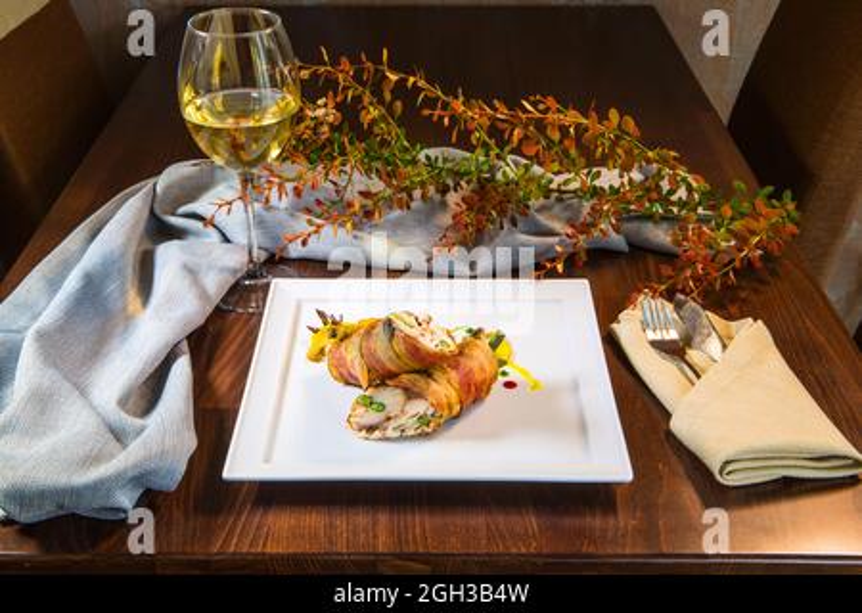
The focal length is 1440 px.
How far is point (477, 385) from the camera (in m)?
0.97
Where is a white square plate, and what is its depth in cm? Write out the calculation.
Pixel: (466, 443)
Opposite edges: (244, 397), (608, 389)
Apparent size = sqrt((608 - 244)^2 + (397 - 389)^2) = 364 px
Real size: about 24.8 cm
Distance from the camera = focal length * real size / apparent size = 1440 * 24.8 / 364 = 98.1 cm
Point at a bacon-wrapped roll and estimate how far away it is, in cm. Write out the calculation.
Pixel: (426, 395)
Opposite edges: (355, 430), (495, 361)
Apparent size = sqrt((495 - 355)^2 + (430 - 361)^2) = 156 px
Real size: about 10.4 cm
Distance from the camera = focal length * real size / apparent size = 1440 * 10.4 / 156 = 96.0 cm
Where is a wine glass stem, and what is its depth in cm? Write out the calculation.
Pixel: (249, 225)
Opposite edges: (246, 171), (255, 276)
Apparent size = sqrt((255 - 246)^2 + (276 - 171)^2) = 105 px
Real size: about 8.4 cm
Distance from the camera = focal length * real size / apparent size = 1440 * 8.4 / 105 = 115.2 cm
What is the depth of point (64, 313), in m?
1.05
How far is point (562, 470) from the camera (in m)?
0.92
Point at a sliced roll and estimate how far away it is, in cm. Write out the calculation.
Pixel: (389, 349)
Opposite edges: (328, 364), (451, 336)
Apparent size = sqrt((451 - 328)^2 + (364 - 336)^2) = 126 px
Real size: about 8.4 cm
Distance from the camera = focal length * real size / apparent size = 1440 * 8.4 / 126 = 96.0 cm
